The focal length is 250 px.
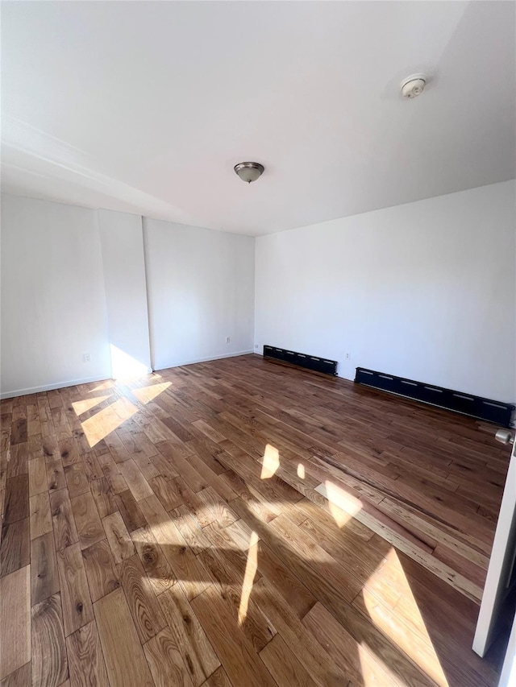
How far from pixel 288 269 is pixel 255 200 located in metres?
1.77

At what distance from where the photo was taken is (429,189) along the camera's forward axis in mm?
2738

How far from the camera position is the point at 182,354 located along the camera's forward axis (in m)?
4.69

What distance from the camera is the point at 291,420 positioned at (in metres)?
2.70

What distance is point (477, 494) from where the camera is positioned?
5.75 ft

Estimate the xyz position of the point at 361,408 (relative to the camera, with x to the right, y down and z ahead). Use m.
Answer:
(1.23, 0.78, 3.00)

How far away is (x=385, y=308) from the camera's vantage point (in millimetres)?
3484

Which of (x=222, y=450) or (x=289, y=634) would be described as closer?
(x=289, y=634)

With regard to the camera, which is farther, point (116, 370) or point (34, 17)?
point (116, 370)

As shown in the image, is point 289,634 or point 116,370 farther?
point 116,370

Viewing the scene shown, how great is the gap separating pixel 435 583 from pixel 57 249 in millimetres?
4758

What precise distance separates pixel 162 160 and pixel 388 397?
3630mm

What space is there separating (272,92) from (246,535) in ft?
8.28

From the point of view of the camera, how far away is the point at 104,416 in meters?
2.75

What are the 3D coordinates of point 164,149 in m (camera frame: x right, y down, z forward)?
(-0.75, -1.54, 2.00)

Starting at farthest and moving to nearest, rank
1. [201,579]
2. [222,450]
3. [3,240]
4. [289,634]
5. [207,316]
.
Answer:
[207,316] → [3,240] → [222,450] → [201,579] → [289,634]

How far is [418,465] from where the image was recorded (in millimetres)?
2033

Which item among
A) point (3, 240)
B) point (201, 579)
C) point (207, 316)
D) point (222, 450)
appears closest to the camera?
point (201, 579)

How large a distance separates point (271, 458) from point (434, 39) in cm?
259

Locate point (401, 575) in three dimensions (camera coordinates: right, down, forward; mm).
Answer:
(699, 1135, 1231)

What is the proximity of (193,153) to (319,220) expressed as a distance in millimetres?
2477

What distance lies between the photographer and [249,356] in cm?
543

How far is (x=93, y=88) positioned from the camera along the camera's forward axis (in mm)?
1418
